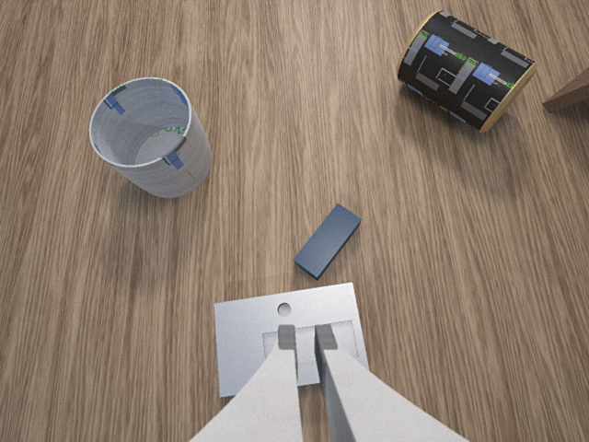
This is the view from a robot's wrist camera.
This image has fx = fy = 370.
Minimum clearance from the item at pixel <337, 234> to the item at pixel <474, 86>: 0.14 meters
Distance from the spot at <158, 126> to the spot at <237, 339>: 0.25 meters
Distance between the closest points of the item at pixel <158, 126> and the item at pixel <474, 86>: 0.21 meters
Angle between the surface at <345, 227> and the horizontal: 1 degree
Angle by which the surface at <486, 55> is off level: 7 degrees
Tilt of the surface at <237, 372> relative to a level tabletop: 0 degrees
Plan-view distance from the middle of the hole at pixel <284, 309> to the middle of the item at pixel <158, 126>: 0.21 meters
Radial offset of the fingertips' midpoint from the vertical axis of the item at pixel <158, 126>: 0.24 meters
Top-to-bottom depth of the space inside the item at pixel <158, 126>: 0.07 meters
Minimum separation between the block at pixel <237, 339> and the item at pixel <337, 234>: 0.01 meters
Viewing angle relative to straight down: 20 degrees
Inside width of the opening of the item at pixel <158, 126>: 0.09 meters
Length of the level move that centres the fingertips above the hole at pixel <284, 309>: 0.04 meters
